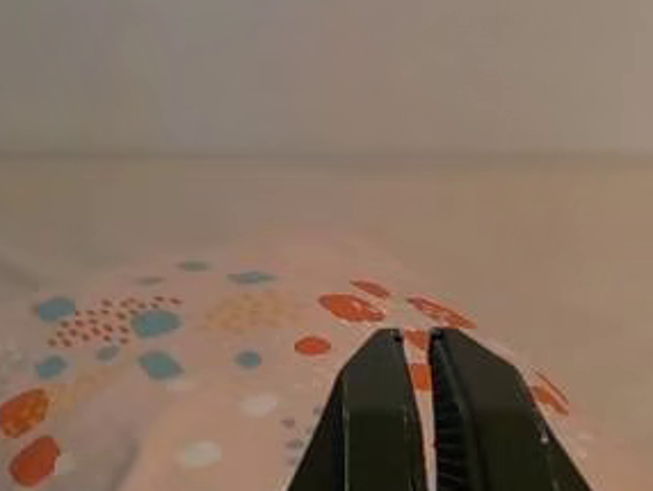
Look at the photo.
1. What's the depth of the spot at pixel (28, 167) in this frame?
99.3 cm
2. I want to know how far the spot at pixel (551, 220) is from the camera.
92.0 cm
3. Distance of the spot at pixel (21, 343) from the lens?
53.7 cm
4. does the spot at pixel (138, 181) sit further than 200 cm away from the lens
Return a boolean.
False
